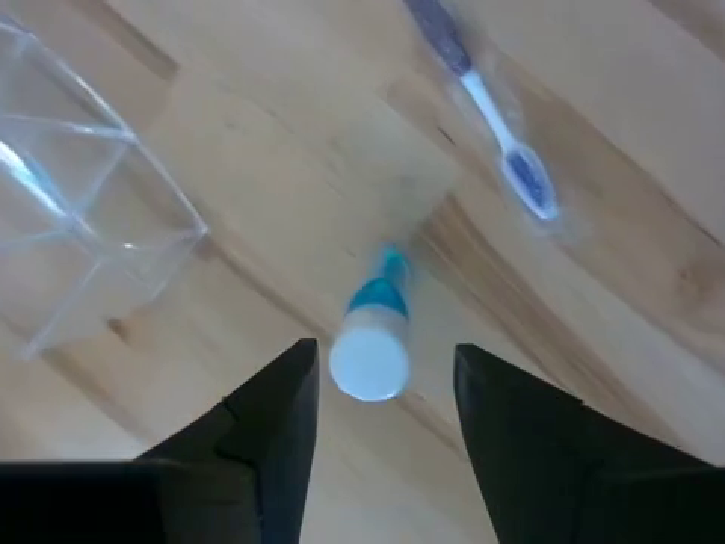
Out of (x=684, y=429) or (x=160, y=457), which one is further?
(x=684, y=429)

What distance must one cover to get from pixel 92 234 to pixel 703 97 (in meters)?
0.272

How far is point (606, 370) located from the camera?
0.692 ft

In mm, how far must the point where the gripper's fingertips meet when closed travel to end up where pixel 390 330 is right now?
23

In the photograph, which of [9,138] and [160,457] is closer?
[160,457]

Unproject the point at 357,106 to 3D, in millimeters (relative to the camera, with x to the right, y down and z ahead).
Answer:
(-2, -70, 207)

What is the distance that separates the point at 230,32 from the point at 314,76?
4.3 centimetres

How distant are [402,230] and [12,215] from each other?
203 mm

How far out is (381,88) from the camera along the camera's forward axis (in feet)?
0.668

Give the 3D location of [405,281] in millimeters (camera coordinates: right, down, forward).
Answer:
(17, 4, 202)

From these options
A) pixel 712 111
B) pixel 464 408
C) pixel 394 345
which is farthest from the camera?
pixel 712 111

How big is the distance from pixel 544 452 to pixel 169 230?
20.7 cm

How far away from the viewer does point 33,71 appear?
0.750ft

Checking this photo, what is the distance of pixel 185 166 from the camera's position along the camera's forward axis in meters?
0.225

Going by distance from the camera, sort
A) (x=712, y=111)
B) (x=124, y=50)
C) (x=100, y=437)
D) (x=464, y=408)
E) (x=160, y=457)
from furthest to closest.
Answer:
(x=100, y=437) → (x=124, y=50) → (x=712, y=111) → (x=464, y=408) → (x=160, y=457)

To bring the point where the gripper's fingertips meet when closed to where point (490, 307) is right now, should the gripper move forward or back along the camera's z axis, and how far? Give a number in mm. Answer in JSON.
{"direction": "forward", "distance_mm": 104}

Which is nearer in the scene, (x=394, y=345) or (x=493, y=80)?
(x=394, y=345)

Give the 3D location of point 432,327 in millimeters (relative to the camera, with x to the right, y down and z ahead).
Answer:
(31, 25, 220)

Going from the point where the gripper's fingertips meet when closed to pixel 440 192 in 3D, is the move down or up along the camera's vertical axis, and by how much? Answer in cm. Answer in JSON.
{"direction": "up", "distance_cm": 5.3}

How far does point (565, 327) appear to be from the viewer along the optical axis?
210 mm

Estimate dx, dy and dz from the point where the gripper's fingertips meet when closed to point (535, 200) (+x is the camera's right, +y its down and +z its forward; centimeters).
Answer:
(6.3, -4.9, 8.7)

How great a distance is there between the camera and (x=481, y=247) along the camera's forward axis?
21.0 cm

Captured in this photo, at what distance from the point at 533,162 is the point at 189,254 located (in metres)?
0.160

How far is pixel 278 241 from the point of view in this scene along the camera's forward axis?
0.224m

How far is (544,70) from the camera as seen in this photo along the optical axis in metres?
0.192

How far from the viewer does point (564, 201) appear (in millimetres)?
200

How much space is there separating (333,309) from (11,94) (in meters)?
0.191
